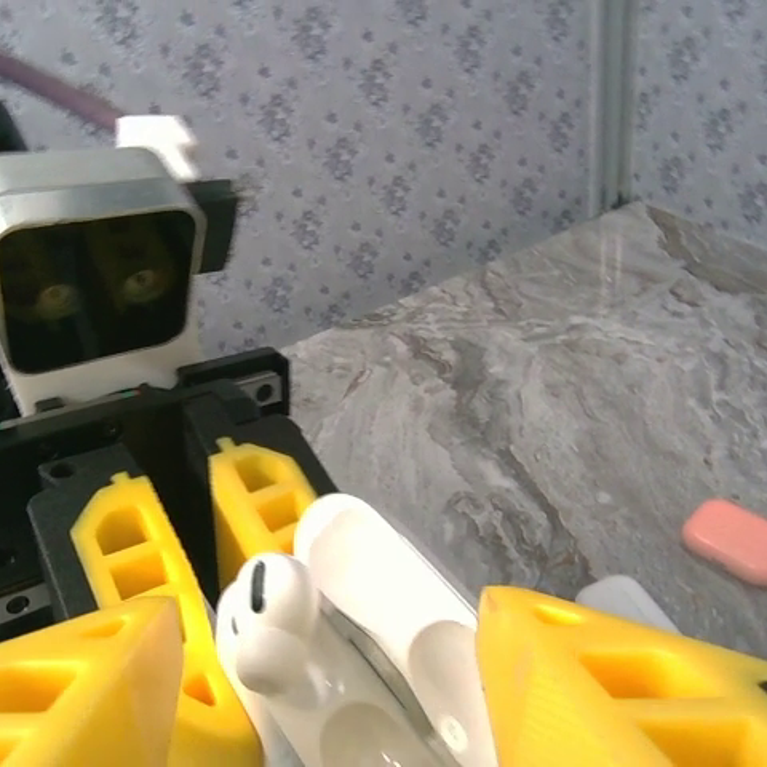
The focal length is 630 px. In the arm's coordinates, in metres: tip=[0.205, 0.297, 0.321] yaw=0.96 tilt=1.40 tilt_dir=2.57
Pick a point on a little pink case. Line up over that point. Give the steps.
Little pink case: at (742, 542)
Where the gripper would land: (355, 692)
Error right in the image ≈ 0.207 m
Error up in the image ≈ 0.200 m
Image right, in the arm's axes = (cos(yaw), sin(yaw)) = (cos(0.96), sin(0.96)) = (0.574, 0.819)
Image up, in the arm's axes = (-sin(yaw), cos(yaw)) = (-0.819, 0.574)
Move = error right × image right + error up × image up = 0.207 × (0.574, 0.819) + 0.200 × (-0.819, 0.574) = (-0.045, 0.284) m
Goal = tip + move = (0.205, 0.297) + (-0.045, 0.284) = (0.160, 0.581) m
Distance to move = √((-0.045)² + 0.284²) = 0.288 m
Lined up before the move (within 0.02 m)? 0.288 ≥ 0.02, so no
